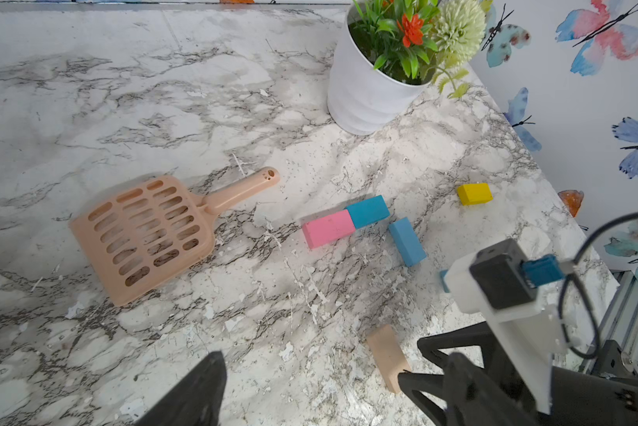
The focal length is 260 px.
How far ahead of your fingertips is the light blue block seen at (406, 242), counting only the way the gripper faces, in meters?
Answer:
0.234 meters
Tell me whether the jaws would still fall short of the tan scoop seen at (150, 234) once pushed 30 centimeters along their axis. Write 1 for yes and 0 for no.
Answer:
0
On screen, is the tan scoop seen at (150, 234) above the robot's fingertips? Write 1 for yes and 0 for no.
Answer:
1
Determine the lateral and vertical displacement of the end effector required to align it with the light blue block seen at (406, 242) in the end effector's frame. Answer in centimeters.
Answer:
right: 9.8 centimeters; down: 10.2 centimeters
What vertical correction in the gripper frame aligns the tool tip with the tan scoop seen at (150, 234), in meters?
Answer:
down: 0.035 meters
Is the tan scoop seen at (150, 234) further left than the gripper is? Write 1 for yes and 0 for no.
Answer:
1
